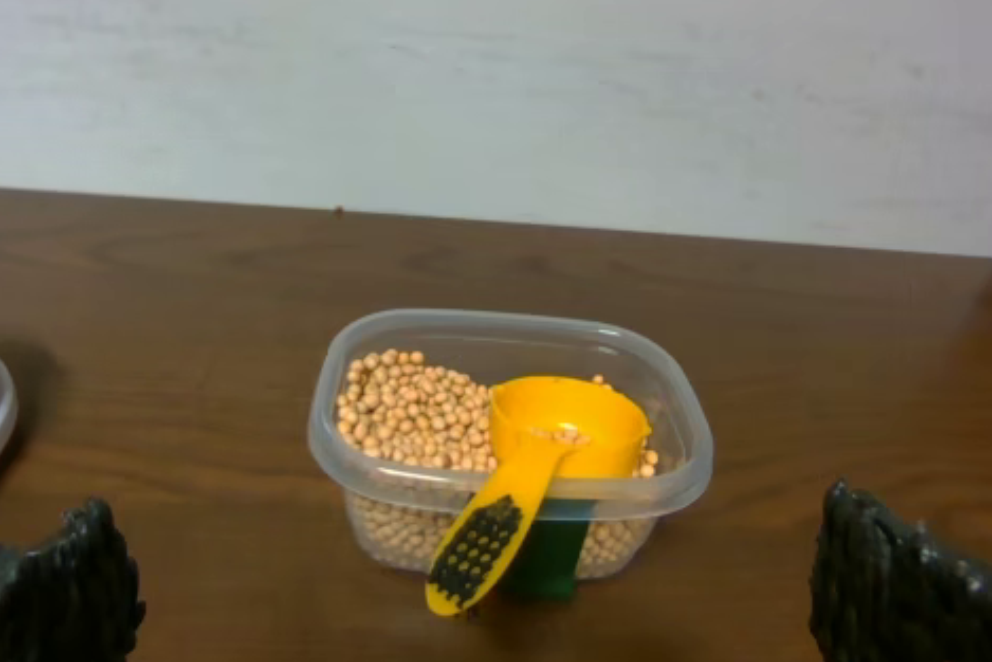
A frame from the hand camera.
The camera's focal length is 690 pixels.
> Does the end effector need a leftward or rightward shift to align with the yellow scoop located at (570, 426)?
right
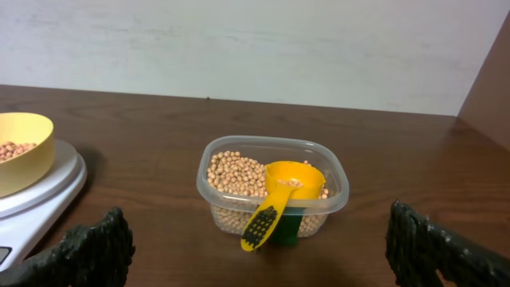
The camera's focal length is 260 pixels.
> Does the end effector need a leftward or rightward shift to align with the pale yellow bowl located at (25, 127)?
left
